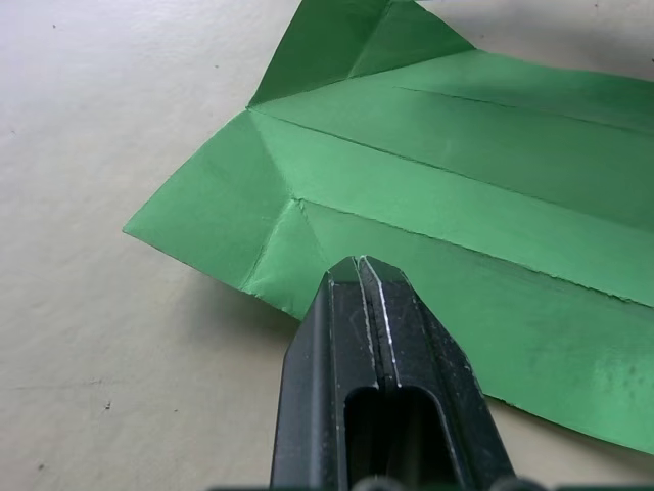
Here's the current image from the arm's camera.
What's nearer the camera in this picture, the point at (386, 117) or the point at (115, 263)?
the point at (115, 263)
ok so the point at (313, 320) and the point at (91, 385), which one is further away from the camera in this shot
the point at (91, 385)
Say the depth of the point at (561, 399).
approximately 9.1 centimetres
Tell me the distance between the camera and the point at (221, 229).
approximately 11.0 centimetres
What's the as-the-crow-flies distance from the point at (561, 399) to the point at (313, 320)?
approximately 6.4 centimetres
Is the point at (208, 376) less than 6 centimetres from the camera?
no
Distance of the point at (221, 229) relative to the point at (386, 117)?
approximately 7.3 centimetres
